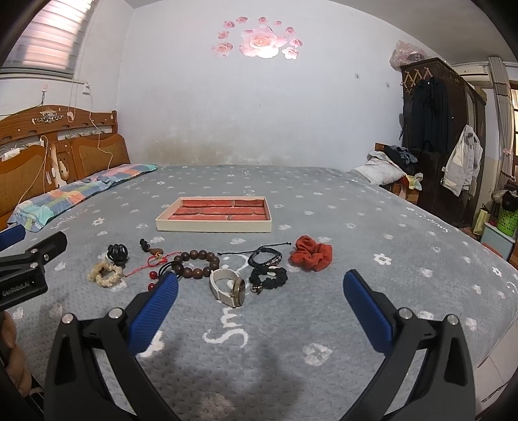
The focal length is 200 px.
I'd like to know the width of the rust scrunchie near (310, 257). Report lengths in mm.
Approximately 79 millimeters.

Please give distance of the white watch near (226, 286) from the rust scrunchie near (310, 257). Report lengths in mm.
The distance is about 169 millimeters.

